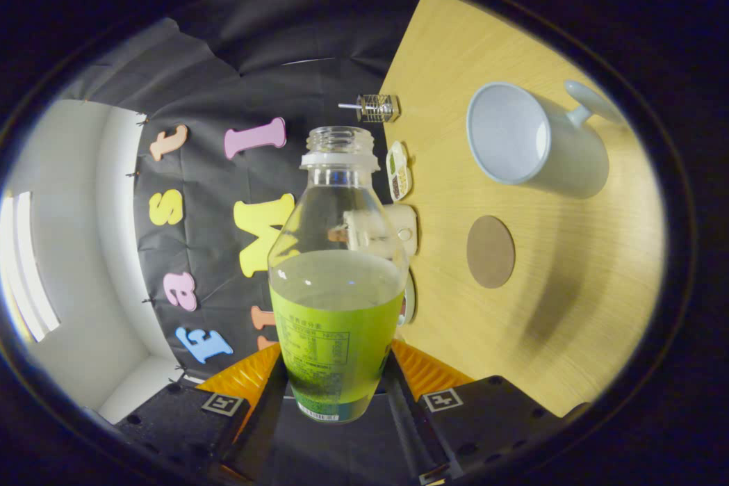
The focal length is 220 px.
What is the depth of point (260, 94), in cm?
68.8
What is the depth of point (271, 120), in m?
0.721
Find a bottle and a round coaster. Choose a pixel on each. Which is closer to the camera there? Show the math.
Bottle: at (337, 257), depth ≈ 7.2 cm
Round coaster: at (488, 245), depth ≈ 24.3 cm
Depths: 7.2 < 24.3
Closer to the camera: bottle
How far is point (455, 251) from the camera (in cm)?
32.9
